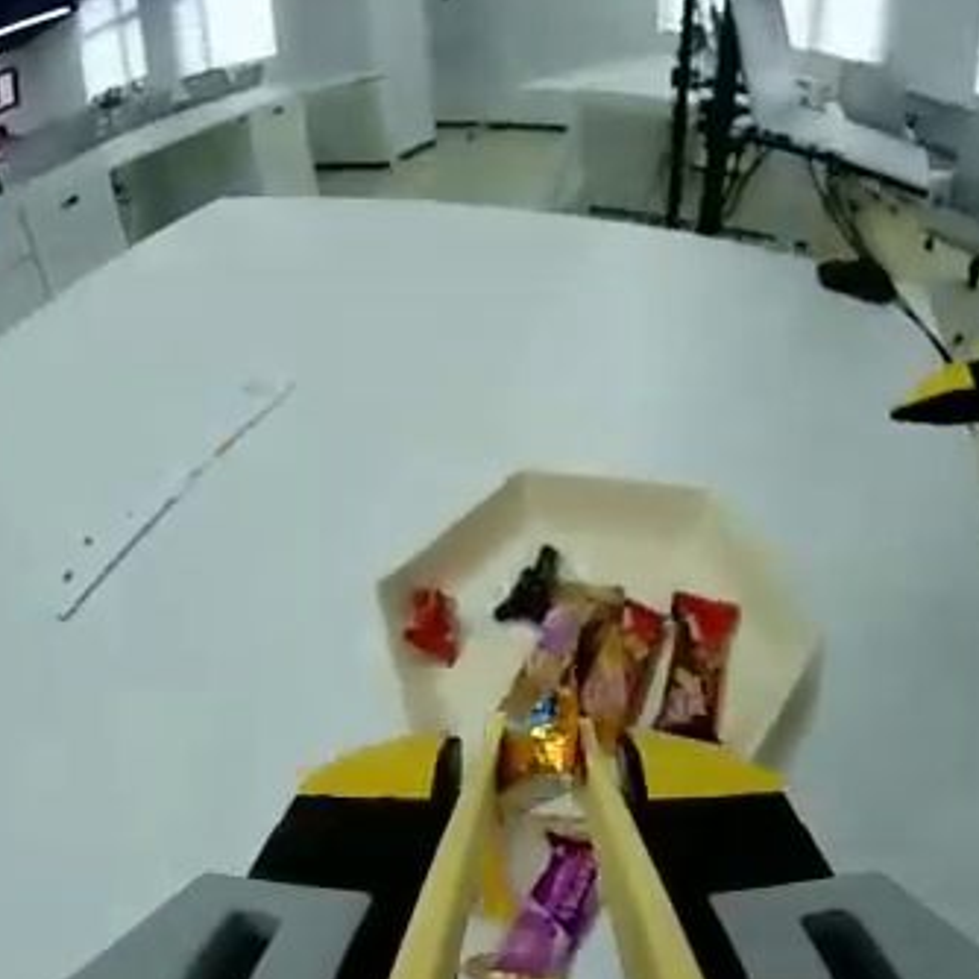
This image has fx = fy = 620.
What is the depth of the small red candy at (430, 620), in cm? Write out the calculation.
Real size ~ 3.8 cm
Edge pixels: (430, 590), (430, 663)
Apparent size = 663 - 590 = 73 px
Depth = focal length * real size / apparent size = 620 * 3.8 / 73 = 32.3 cm
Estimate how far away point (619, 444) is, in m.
0.439
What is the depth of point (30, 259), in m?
1.537
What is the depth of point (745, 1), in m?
0.622
